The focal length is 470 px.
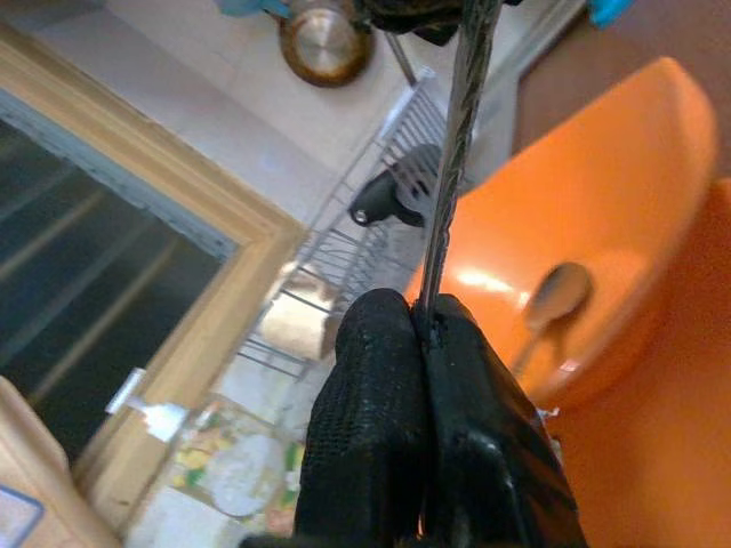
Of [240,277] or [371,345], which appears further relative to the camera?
[240,277]

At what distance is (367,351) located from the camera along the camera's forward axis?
0.070m

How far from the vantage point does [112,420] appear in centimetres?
51.3

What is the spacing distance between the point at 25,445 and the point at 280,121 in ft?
2.004

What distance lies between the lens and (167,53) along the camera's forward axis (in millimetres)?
790

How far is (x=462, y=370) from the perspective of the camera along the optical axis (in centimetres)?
6.7

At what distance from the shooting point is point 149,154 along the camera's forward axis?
69.8 cm

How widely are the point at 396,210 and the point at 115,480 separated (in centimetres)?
38.8

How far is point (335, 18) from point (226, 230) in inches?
14.04

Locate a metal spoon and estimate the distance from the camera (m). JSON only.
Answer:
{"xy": [546, 307], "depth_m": 0.234}

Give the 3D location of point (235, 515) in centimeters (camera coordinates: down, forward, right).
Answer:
(19.5, 37.3, -10.7)

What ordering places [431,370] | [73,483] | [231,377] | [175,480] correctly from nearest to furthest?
[431,370] < [175,480] < [73,483] < [231,377]

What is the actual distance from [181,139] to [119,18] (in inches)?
10.18

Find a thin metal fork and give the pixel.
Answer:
(457,147)

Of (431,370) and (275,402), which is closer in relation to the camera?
(431,370)

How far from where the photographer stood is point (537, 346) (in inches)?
9.21

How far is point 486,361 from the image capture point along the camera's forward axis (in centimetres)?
6.9

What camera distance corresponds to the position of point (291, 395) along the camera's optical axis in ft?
1.819

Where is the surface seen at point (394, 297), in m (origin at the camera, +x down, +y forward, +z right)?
(0.004, 0.088, 0.005)
